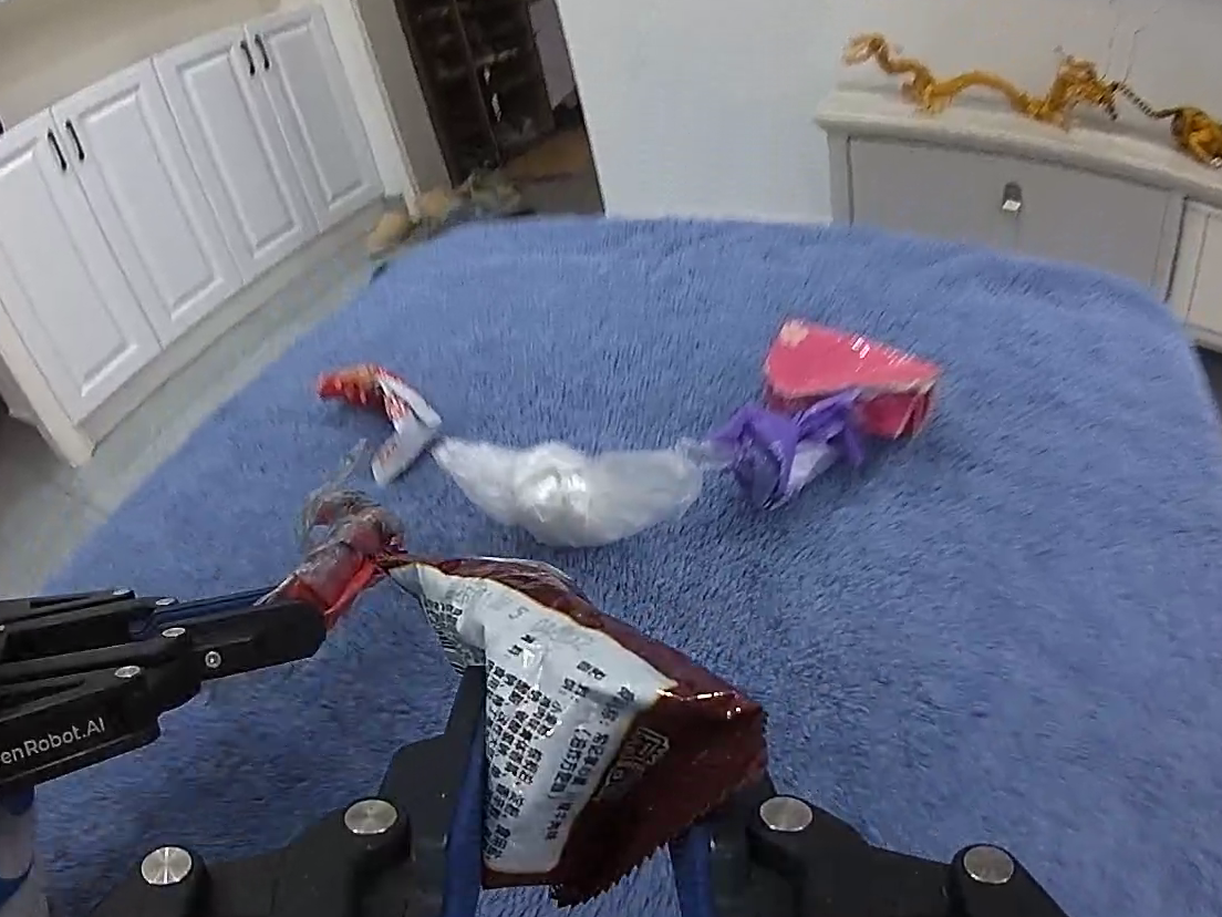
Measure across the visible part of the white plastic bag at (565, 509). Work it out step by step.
Real size ≈ 3.6 cm
Opposite edges: (565, 545), (567, 445)
Size in the image = √((567 - 565)² + (545 - 445)²) = 100 px
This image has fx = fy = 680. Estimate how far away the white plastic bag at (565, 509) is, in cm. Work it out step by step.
Distance = focal length · real size / size in the image = 680 · 3.6 / 100 = 24.5 cm
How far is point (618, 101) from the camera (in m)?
1.333
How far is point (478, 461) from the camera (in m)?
0.259
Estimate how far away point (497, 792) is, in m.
0.090
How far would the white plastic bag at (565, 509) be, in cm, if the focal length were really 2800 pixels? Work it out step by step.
Distance = focal length · real size / size in the image = 2800 · 3.6 / 100 = 100.8 cm
